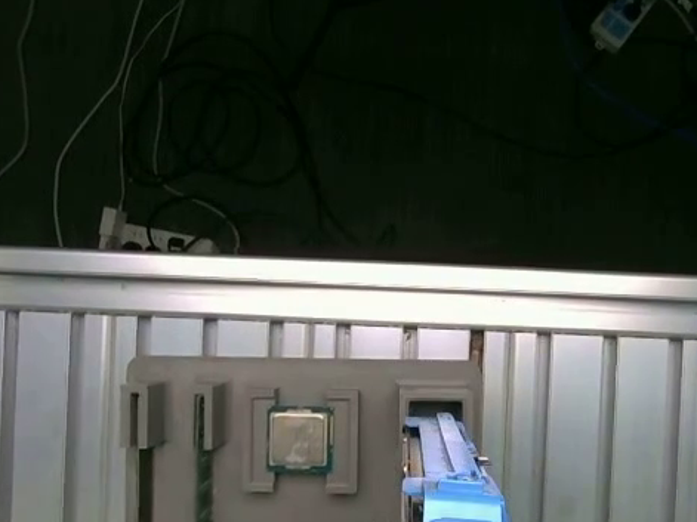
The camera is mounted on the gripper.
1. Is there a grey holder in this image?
yes
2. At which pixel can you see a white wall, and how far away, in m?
I don't see a white wall.
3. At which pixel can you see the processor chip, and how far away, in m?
(301, 439), 0.328 meters
